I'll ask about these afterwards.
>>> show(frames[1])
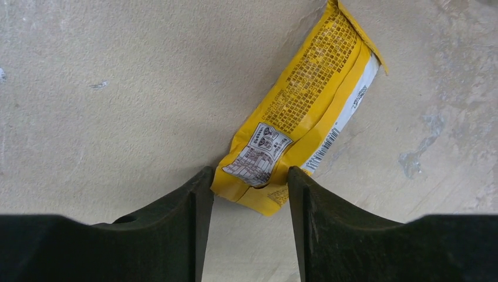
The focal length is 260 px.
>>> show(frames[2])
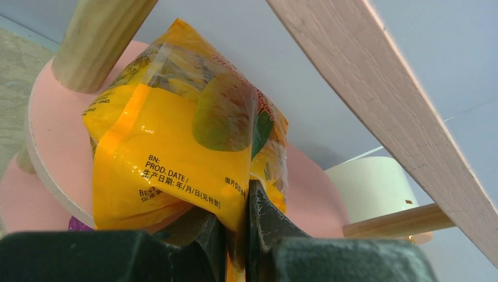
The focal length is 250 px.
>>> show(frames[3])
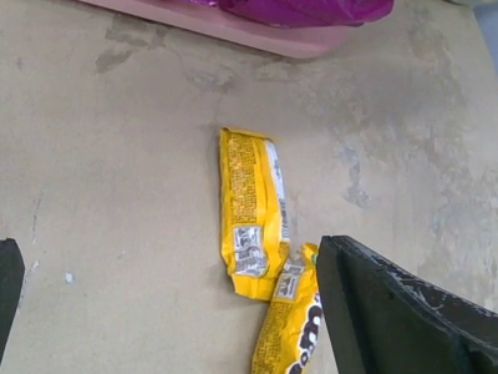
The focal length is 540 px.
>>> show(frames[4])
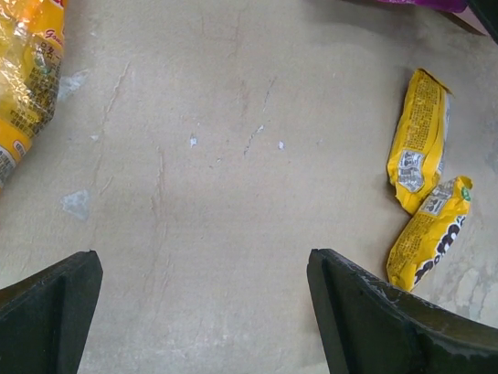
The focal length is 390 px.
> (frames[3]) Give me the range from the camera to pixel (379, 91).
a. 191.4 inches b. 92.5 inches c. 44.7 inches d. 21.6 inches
d. 21.6 inches
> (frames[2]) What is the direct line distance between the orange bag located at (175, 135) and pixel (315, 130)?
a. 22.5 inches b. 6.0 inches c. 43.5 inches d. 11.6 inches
a. 22.5 inches
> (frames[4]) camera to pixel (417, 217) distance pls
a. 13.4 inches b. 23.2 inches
a. 13.4 inches
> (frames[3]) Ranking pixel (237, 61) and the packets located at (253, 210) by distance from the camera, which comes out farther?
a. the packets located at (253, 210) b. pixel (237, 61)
b. pixel (237, 61)
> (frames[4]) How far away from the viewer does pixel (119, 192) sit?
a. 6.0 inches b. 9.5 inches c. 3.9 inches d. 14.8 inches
b. 9.5 inches
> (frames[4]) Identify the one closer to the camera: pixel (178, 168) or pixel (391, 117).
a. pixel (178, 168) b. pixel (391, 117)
a. pixel (178, 168)
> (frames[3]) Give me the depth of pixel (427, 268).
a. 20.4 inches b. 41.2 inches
a. 20.4 inches
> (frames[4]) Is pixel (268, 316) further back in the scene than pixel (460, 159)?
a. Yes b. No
b. No
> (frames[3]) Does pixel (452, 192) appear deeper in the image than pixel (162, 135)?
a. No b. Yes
b. Yes
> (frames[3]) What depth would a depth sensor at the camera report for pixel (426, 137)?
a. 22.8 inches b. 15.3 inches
a. 22.8 inches
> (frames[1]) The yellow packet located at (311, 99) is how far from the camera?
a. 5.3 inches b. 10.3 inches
a. 5.3 inches
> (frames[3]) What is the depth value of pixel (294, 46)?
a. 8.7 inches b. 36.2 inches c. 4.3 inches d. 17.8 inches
d. 17.8 inches
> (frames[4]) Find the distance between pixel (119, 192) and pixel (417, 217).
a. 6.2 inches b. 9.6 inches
b. 9.6 inches
